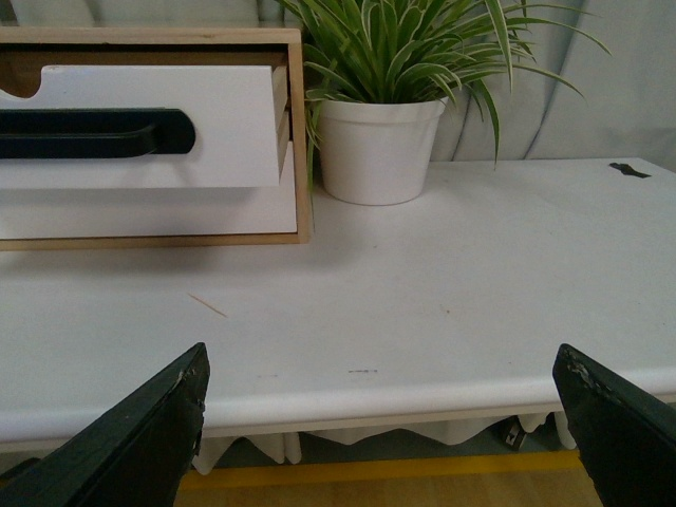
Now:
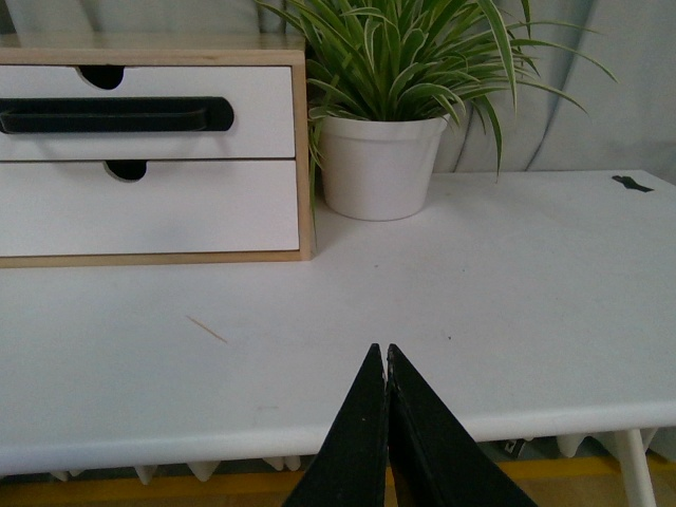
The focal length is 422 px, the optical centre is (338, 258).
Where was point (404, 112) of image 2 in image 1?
[401, 96]
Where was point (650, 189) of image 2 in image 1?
[647, 175]
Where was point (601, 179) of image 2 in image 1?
[598, 166]
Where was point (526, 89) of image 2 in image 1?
[523, 75]
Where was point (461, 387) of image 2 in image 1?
[459, 356]
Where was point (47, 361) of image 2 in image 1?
[48, 336]
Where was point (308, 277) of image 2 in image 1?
[307, 257]
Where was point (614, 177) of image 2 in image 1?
[611, 165]
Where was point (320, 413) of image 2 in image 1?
[319, 381]
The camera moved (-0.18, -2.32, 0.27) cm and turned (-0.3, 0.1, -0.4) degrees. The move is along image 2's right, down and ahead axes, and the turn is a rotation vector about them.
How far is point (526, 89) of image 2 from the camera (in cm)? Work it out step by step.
Match in image 1: (523, 75)
Lens distortion: small
Without the rotation = (523, 75) rotated by (0.3, -0.1, 0.4) degrees = (524, 74)
Disparity in y = 74 − 89 = -15 px
Pixels from centre = 74 − 258 = -184 px
Depth = (focal length × move down − pixels from centre × move ahead) ÷ disparity = (422 × (-2.32) − (-184) × 0.27) ÷ (-15) = (-979.04 − (-49.68)) ÷ (-15) = -929.36 ÷ (-15) = 62.0 cm
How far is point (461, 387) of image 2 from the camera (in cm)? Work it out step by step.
Match in image 1: (459, 356)
Lens distortion: small
Without the rotation = (459, 356) rotated by (0.3, -0.1, 0.4) degrees = (457, 354)
Disparity in y = 354 − 387 = -33 px
Pixels from centre = 354 − 258 = 96 px
Depth = (focal length × move down − pixels from centre × move ahead) ÷ disparity = (422 × (-2.32) − 96 × 0.27) ÷ (-33) = (-979.04 − 25.92) ÷ (-33) = -1004.96 ÷ (-33) = 30.5 cm
